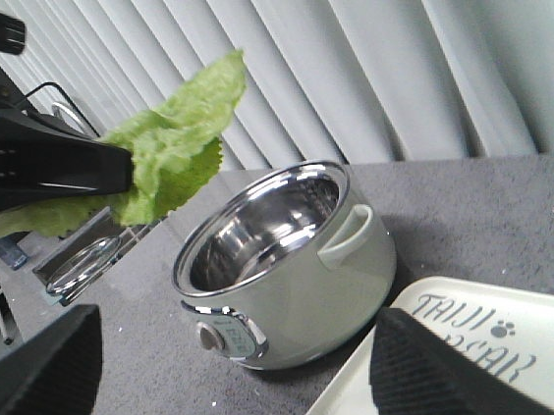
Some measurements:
Must the end effector translate rightward to align with the tray at (499,326)? -> Yes
How far forward must the end effector still travel before its fingertips draw even with the tray at (499,326)? -> Around 10.3 in forward.
